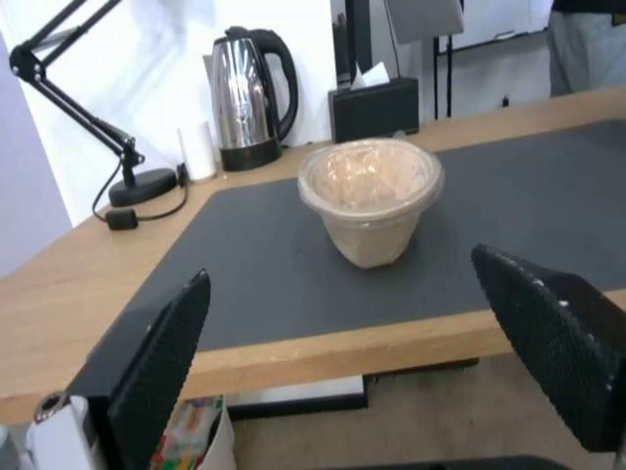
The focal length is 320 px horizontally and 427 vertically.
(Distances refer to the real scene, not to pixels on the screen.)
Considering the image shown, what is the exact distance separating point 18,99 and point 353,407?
1232 mm

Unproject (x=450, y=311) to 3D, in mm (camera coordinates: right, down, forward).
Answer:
(112, 44, 257)

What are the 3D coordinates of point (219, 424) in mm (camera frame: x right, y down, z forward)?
(-262, 395, 901)

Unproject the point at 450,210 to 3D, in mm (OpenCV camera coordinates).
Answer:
(174, -26, 397)

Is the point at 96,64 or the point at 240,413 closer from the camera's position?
the point at 96,64

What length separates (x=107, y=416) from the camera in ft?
0.20

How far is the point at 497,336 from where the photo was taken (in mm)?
236

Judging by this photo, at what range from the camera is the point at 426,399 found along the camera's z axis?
1.16 metres

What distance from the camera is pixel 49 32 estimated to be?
23.33 inches

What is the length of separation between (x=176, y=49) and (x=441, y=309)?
0.81 meters

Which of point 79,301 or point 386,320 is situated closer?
point 386,320

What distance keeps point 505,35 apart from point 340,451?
2.60 metres

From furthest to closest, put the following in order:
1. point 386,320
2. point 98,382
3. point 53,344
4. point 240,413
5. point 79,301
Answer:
point 240,413 → point 79,301 → point 53,344 → point 386,320 → point 98,382

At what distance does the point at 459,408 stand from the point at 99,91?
133.6 cm

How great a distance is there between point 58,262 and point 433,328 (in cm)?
53.3

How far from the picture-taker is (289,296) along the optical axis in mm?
308

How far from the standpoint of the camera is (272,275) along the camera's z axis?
0.35 metres

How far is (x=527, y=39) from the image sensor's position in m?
2.54

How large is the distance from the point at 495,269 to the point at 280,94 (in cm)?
76.9

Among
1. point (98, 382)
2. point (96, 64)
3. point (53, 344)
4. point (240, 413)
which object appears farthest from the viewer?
point (240, 413)

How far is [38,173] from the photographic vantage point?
87.2 cm

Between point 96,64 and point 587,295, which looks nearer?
point 587,295

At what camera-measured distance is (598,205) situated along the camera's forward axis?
1.123 feet
